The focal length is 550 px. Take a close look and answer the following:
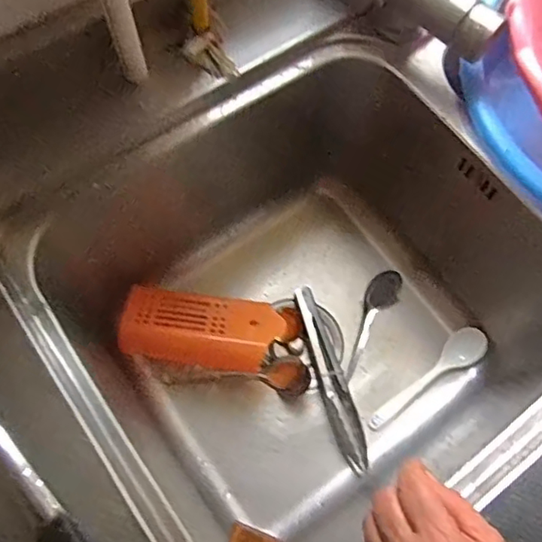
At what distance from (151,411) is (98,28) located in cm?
38.0

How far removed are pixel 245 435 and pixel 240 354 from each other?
0.309 ft

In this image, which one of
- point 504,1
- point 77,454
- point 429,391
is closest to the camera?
point 77,454

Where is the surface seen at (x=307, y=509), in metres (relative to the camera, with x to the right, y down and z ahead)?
(0.038, 0.248, 0.575)

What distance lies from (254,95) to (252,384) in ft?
1.029

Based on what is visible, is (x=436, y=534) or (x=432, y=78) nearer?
(x=436, y=534)

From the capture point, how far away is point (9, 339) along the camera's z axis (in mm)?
400

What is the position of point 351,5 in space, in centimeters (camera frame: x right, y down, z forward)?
(8.0, -26.1, 54.3)

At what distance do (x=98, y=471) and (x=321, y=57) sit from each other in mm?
414

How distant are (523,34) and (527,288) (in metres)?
0.283

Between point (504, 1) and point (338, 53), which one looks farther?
point (338, 53)

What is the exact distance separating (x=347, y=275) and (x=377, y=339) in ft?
0.308

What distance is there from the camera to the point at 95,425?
1.293 feet

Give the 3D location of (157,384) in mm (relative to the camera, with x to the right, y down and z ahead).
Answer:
(-126, 126, 612)

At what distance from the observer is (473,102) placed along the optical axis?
0.523 metres

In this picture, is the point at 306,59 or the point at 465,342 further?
the point at 465,342

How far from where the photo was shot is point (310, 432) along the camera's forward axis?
616 mm

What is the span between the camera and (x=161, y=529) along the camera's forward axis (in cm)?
37.2

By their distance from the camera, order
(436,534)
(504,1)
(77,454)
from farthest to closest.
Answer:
1. (504,1)
2. (77,454)
3. (436,534)

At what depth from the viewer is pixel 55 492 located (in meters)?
0.354

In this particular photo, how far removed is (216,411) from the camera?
614 mm

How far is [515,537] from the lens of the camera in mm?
370

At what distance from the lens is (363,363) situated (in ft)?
2.129
